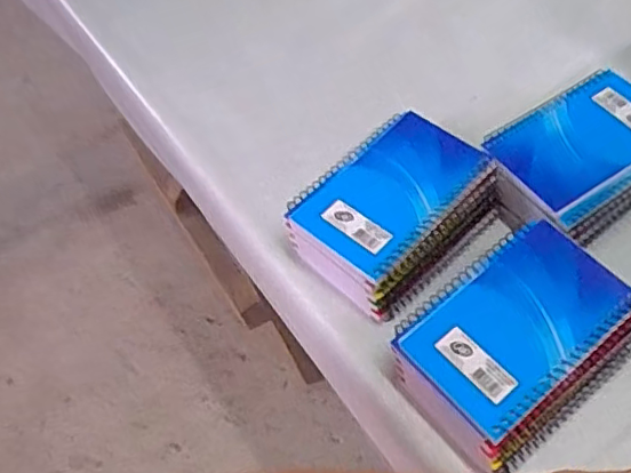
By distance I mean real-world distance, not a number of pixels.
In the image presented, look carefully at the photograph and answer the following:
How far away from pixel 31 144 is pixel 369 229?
1.349m

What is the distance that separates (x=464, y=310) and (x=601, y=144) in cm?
16.8

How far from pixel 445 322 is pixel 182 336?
1012mm

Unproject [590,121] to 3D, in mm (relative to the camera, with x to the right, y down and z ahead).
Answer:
(201, -84, 473)

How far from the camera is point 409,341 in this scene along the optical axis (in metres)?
0.405

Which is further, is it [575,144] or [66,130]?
[66,130]

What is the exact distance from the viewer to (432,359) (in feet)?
1.310

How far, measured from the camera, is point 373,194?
0.468 meters

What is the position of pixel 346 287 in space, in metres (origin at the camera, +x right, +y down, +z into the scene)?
(0.022, 0.035, 0.462)

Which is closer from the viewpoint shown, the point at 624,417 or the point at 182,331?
the point at 624,417

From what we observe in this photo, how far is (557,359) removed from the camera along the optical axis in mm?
383

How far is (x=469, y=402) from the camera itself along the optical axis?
380 millimetres

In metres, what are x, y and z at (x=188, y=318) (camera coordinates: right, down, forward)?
(-0.244, 0.158, 1.358)

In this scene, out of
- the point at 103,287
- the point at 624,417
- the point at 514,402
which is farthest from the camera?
the point at 103,287

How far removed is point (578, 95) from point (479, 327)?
0.206 metres

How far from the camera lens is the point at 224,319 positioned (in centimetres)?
131.5

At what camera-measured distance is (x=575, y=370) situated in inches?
15.10

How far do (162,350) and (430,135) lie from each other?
980mm

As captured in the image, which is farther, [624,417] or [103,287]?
[103,287]

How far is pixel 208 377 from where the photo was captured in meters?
1.295

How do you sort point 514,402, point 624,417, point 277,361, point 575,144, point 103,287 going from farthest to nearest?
point 103,287
point 277,361
point 575,144
point 624,417
point 514,402

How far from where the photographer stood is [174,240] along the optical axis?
54.51 inches

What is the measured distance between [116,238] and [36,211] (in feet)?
0.681
